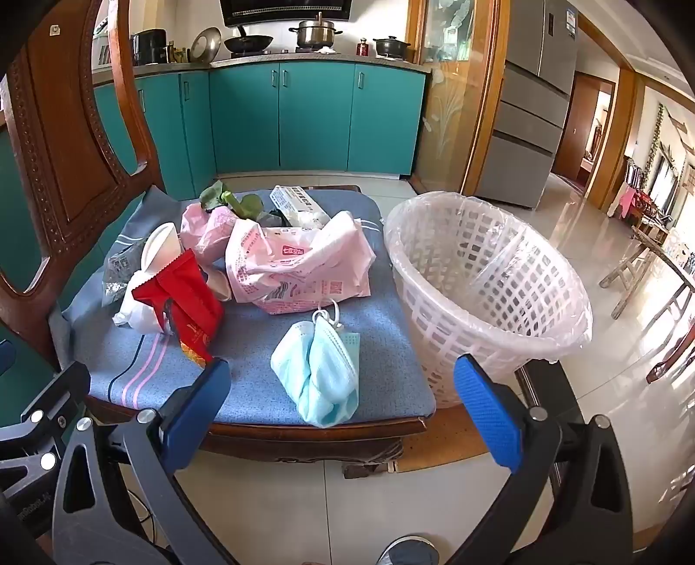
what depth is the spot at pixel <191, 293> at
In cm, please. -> 19.2 cm
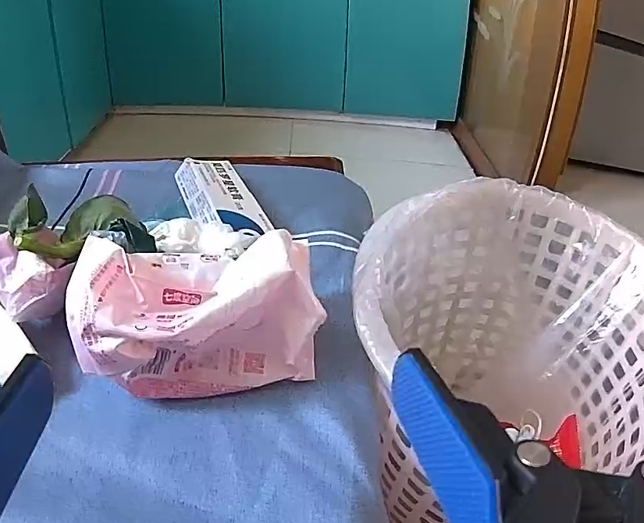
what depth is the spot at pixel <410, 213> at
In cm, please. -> 32.8 cm
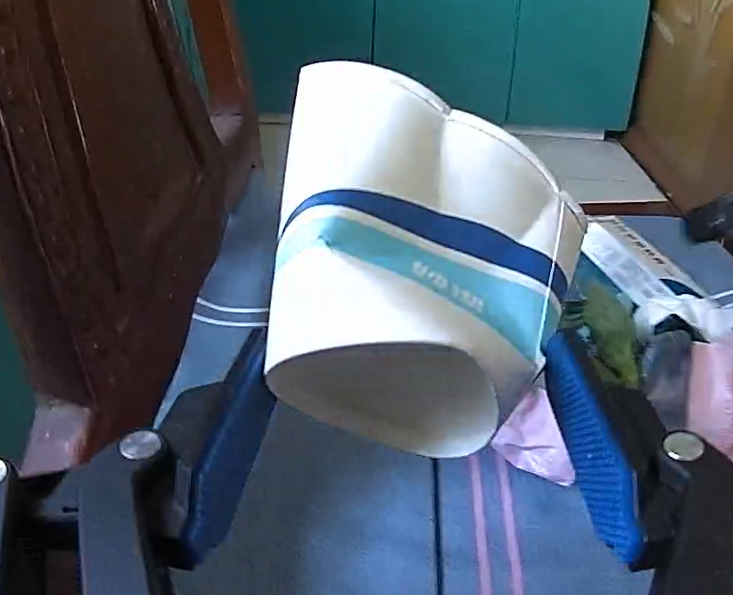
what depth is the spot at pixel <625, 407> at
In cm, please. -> 8.7 cm
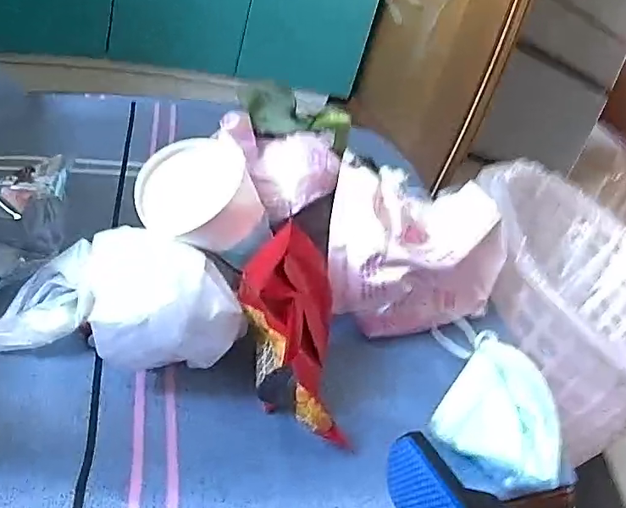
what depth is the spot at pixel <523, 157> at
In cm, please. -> 197.0 cm
